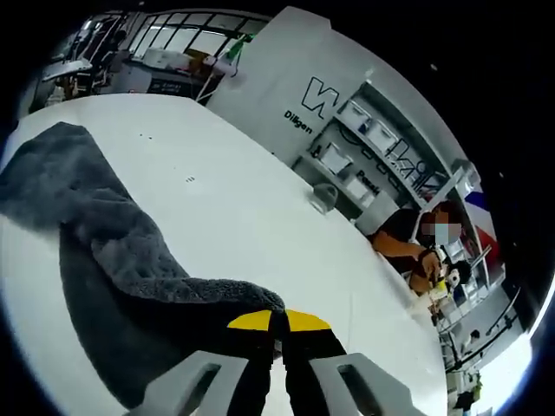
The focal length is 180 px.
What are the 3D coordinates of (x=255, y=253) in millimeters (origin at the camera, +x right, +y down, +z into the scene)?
(-45, 59, 346)

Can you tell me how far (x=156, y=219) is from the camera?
25.1cm

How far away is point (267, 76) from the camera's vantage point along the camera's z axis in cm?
189.2

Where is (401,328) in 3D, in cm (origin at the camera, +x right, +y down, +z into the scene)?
(46.0, 39.5, 48.8)

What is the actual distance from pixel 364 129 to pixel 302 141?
0.892m

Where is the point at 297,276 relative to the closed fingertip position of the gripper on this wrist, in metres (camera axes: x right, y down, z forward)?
(0.027, 0.058, 0.243)

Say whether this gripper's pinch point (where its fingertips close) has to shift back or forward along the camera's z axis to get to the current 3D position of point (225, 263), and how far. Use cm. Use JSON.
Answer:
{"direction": "forward", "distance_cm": 16.1}

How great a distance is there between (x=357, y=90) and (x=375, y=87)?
56.9 cm

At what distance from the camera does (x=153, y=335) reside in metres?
0.121

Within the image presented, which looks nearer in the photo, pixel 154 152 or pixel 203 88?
pixel 154 152

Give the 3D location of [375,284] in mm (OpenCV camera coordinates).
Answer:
(358, 229, 585)

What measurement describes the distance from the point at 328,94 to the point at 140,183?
2489 millimetres

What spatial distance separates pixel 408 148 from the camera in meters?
1.888

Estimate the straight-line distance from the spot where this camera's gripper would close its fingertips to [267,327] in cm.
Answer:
5.1

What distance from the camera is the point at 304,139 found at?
7.471 ft

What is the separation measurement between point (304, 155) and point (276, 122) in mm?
839

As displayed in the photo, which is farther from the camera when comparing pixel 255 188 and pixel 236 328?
pixel 255 188

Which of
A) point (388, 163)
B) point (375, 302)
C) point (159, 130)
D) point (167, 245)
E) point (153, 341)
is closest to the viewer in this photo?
point (153, 341)

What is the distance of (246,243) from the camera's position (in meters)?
0.350

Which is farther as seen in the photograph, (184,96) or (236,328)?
(184,96)

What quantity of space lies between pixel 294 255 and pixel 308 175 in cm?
212.1

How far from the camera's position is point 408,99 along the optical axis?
1581 millimetres

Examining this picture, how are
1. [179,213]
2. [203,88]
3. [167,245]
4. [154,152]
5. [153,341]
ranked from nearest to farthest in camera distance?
1. [153,341]
2. [167,245]
3. [179,213]
4. [154,152]
5. [203,88]

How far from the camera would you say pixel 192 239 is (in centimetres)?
27.5

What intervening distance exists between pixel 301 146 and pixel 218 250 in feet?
7.673

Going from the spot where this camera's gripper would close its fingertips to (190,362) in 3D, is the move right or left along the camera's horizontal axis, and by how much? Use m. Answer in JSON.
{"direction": "left", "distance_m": 0.046}

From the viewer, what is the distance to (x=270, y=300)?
116mm
